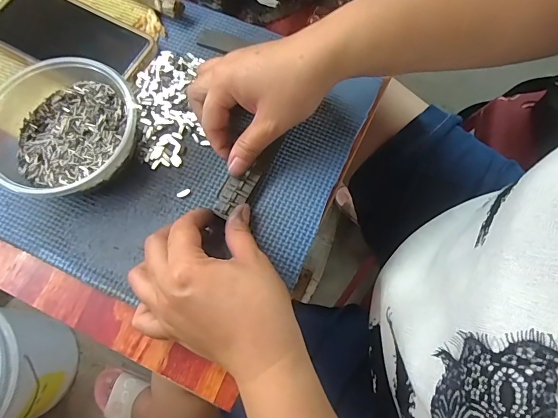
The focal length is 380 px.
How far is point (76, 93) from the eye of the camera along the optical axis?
327mm

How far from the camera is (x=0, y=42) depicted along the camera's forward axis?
14.47 inches

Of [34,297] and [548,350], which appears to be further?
[34,297]

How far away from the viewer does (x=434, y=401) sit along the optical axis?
216 mm

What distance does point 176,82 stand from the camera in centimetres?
35.2

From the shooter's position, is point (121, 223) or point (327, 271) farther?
point (327, 271)

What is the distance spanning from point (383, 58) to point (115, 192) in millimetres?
237

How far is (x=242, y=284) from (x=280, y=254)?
0.069 metres

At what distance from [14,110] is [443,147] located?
434mm

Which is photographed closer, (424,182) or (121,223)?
(121,223)

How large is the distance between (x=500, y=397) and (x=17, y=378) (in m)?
0.787

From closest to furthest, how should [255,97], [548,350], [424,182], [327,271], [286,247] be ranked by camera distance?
1. [548,350]
2. [255,97]
3. [286,247]
4. [424,182]
5. [327,271]

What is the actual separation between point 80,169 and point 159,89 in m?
0.099

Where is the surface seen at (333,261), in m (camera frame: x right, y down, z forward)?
(0.157, 0.149, 1.084)

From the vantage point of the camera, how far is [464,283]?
0.244 metres

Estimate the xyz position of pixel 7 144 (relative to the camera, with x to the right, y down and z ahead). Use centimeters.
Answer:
(-23.3, -5.6, 34.3)

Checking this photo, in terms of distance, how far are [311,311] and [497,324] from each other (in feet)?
1.069

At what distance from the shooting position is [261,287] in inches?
9.50

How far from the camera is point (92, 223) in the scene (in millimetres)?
319

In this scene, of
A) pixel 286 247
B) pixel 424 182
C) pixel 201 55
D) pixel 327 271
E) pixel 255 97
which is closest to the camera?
pixel 255 97

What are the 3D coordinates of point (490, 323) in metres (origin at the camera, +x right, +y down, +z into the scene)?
(0.106, 0.058, 0.188)

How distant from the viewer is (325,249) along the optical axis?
3.561ft

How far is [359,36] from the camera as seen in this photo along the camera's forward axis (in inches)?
9.99
